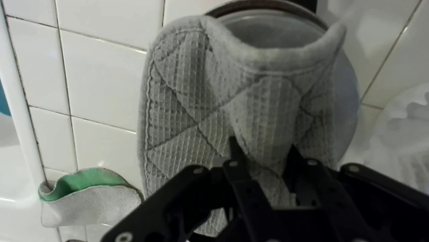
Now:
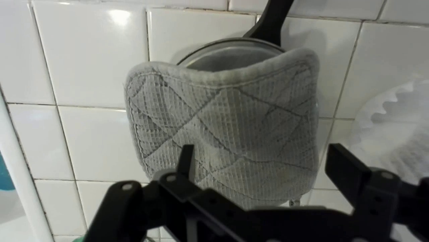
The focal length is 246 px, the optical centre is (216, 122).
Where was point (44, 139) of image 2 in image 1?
[42, 65]
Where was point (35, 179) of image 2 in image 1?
[30, 106]
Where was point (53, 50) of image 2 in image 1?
out of view
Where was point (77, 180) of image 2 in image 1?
[73, 116]
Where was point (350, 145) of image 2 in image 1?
[371, 137]
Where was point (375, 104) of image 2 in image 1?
[414, 94]
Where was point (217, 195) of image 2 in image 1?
on the gripper
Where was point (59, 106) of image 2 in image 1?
[61, 30]
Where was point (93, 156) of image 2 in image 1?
[91, 94]
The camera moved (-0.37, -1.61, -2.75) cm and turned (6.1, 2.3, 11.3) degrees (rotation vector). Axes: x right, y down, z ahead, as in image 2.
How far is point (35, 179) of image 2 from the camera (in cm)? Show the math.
Same point in image 1: (30, 106)
Lens distortion: small
With the camera's turn undone = (30, 106) rotated by (-6.1, -2.3, -11.3) degrees = (16, 171)
Shift in x = 16 - 35 = -19 px
Pixels from centre = 16 - 216 = -200 px
Depth = (focal length · move right - pixels from centre · move ahead) / shift = (246 · (-0.37) - (-200) · (-2.75)) / (-19) = (-91.02 - 550) / (-19) = -641.02 / (-19) = 33.7 cm
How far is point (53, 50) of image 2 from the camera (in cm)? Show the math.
Same point in image 1: out of view, so can't triangulate
Estimated depth ≈ 25.9 cm
